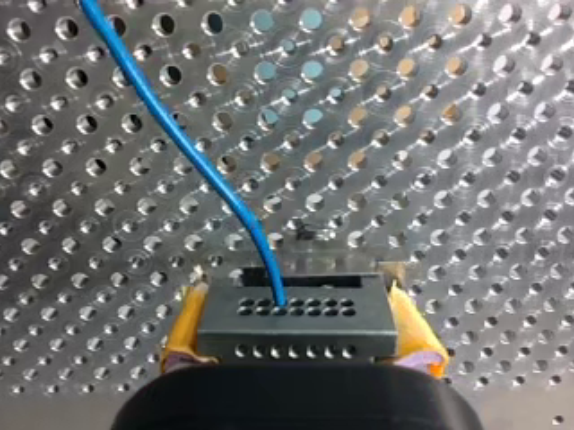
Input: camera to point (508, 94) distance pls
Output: ~23.6 centimetres
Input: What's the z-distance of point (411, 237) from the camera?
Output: ~26.5 centimetres
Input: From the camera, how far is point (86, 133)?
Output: ~24.6 centimetres
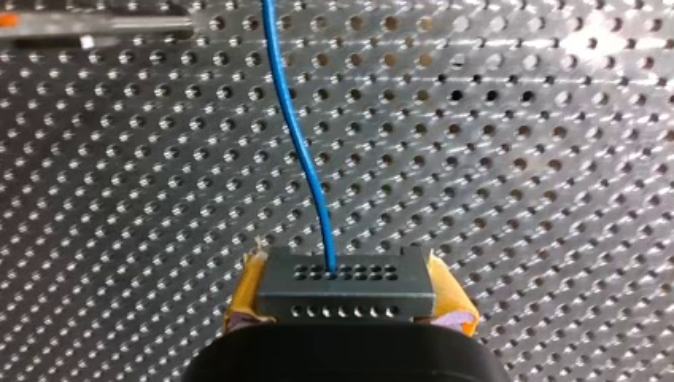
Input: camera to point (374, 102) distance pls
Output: ~28.7 centimetres
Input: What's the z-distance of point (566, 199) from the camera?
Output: ~29.6 centimetres
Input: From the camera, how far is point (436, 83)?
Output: ~28.0 centimetres
